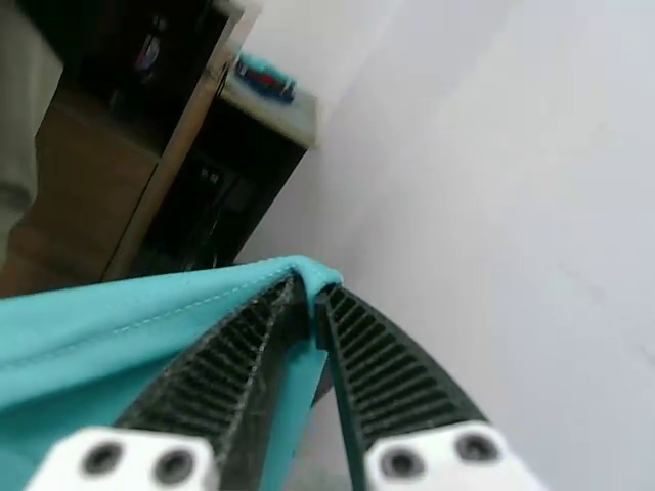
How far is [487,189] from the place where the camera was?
0.705m

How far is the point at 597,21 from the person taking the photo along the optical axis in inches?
25.99

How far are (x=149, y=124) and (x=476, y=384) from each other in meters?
0.678

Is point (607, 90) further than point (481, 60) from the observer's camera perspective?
No

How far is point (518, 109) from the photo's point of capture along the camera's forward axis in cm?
71.7

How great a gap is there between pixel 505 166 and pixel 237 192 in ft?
1.975

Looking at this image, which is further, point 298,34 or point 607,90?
point 298,34

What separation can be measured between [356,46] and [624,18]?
632mm

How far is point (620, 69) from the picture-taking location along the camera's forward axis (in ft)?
1.961

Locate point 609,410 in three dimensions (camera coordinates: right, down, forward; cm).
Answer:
(28.1, 16.9, 45.5)

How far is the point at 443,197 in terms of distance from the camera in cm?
78.0

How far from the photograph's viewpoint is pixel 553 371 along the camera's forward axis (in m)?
0.516

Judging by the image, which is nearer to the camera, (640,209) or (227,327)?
(227,327)

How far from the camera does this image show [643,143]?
20.93 inches

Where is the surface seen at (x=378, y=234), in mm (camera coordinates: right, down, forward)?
(107, -7, 886)

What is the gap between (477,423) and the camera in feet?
0.267

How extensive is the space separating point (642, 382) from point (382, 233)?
0.499 meters

